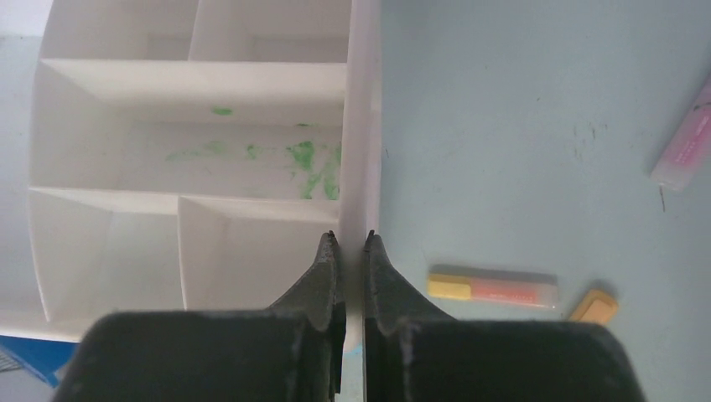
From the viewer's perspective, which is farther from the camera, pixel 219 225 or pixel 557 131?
pixel 557 131

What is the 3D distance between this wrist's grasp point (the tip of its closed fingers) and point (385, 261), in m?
0.039

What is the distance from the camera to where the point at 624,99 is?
29.3 cm

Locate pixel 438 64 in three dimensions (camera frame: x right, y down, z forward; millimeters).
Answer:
(79, -136, 360)

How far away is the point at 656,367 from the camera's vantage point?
0.962 ft

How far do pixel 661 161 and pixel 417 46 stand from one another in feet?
0.771

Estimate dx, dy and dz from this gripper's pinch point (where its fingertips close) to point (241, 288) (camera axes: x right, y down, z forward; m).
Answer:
(-0.063, 0.031, 0.050)

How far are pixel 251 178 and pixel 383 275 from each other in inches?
5.30

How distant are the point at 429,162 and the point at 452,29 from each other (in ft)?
0.432

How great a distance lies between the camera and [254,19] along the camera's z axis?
212 mm

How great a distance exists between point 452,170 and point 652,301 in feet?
0.647

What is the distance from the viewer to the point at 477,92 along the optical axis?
345 millimetres

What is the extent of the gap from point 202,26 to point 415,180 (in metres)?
0.245

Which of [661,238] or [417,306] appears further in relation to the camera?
[661,238]

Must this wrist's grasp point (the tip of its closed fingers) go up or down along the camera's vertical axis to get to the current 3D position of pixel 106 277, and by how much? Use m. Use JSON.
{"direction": "down", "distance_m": 0.030}

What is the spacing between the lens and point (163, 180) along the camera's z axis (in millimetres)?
218

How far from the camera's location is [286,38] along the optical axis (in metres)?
0.220

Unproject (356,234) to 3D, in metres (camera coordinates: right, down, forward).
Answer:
(-0.001, 0.012, 0.129)

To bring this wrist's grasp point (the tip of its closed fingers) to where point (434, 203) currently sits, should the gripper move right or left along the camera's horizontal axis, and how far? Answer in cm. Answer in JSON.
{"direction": "right", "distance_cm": 7.9}

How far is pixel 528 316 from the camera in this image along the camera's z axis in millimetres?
335

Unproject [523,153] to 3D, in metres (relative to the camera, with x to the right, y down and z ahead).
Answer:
(0.151, -0.043, 0.329)

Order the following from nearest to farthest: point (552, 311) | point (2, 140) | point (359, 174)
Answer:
point (359, 174)
point (2, 140)
point (552, 311)

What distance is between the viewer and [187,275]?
185mm

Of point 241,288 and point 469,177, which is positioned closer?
point 241,288

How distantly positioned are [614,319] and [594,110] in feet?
0.584

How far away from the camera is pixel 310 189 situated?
0.204 metres

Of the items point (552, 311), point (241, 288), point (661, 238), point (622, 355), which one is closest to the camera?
point (622, 355)
